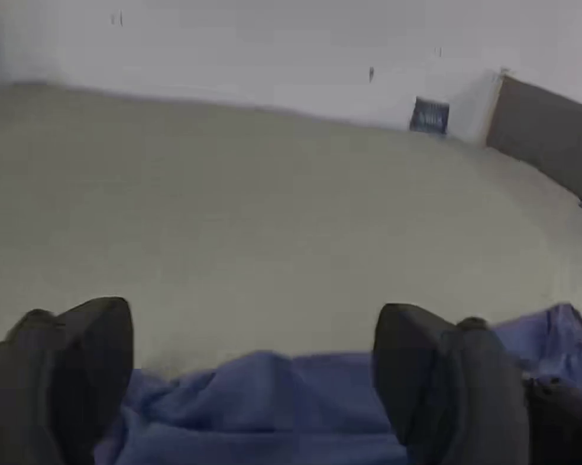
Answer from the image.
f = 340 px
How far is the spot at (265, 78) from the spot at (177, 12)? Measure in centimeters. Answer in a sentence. The Euclidean distance from the spot at (265, 78) to the spot at (177, 12) measures 41 cm.
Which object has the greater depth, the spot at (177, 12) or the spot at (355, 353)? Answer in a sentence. From the camera's viewpoint, the farther of the spot at (177, 12) and the spot at (355, 353) is the spot at (177, 12).
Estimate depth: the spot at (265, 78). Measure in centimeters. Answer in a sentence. In this image, the depth of the spot at (265, 78) is roughly 112 cm.
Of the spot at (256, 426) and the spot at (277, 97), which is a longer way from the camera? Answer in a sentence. Between the spot at (256, 426) and the spot at (277, 97), the more distant from the lens is the spot at (277, 97).
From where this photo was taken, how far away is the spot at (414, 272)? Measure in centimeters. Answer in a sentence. The distance between the camera and the spot at (414, 272) comes out to 50 cm.
